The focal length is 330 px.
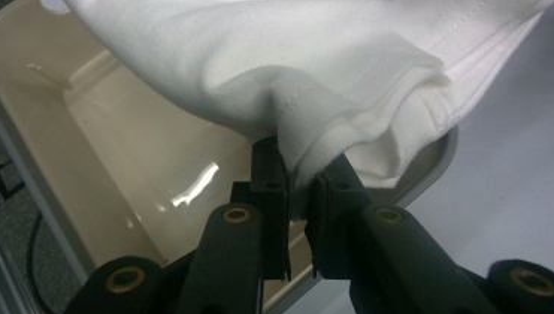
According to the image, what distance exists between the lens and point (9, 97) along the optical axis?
0.200 metres

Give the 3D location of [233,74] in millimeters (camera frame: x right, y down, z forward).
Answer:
(-12, -24, 91)

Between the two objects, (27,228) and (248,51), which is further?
(27,228)

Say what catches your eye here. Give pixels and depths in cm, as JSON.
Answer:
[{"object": "cloth", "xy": [335, 109], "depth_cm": 8.7}]

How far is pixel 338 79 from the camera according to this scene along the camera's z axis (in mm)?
96

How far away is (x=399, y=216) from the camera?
0.234 feet

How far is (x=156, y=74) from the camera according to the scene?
0.091 m

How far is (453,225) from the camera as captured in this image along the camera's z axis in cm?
23.3

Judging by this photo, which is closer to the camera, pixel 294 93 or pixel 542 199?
pixel 294 93

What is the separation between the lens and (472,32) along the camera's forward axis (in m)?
0.097

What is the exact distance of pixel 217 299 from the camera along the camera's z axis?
0.163 ft

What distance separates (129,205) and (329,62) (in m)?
0.207

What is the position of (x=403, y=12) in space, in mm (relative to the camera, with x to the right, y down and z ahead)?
(38, -44, 99)

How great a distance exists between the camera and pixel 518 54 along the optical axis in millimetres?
265

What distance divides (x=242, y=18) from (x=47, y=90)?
242mm

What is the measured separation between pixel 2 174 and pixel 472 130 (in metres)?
1.066

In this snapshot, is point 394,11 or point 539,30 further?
point 539,30
